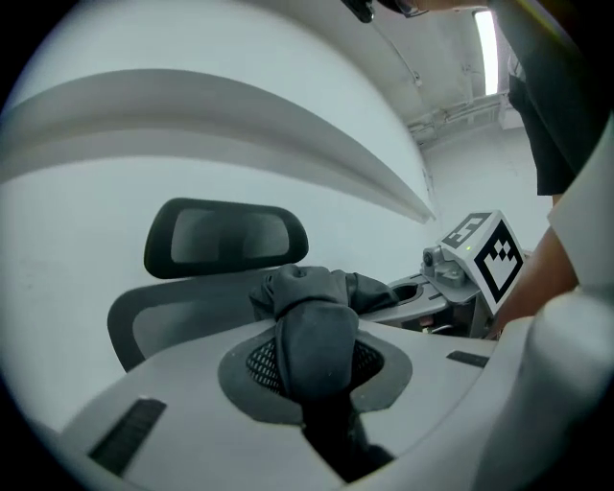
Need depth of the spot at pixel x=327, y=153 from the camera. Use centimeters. Roughly 56.1 centimeters.
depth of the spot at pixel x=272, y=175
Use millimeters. 425 millimeters or so.
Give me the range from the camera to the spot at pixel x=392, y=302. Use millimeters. It's 128 millimeters away.
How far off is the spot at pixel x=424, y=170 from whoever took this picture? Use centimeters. It's 195.8 centimeters away.
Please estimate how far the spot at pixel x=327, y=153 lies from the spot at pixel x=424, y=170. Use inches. roughly 101.3 inches
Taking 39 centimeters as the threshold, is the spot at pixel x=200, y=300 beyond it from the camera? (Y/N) N
